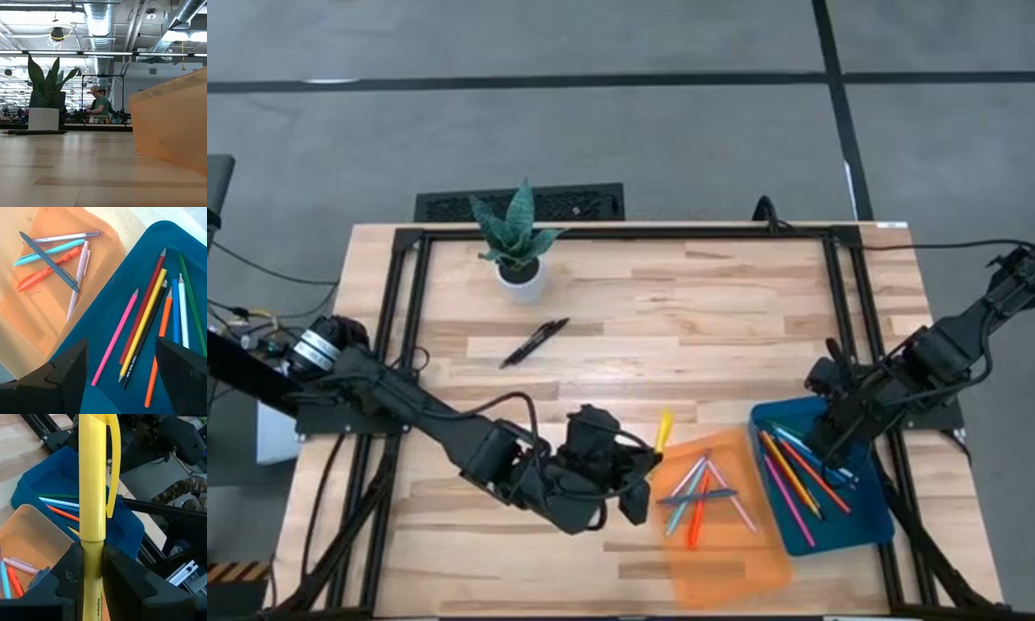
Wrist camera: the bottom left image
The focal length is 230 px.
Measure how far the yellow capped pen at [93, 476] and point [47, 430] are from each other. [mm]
About 526 millimeters.
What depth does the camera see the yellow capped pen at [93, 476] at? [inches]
About 4 inches.
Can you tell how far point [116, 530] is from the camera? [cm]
About 55 centimeters.
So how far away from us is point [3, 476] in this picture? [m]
About 0.41 meters.
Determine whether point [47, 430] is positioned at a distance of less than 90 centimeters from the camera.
Yes.
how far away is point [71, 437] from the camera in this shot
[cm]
About 52 centimeters.
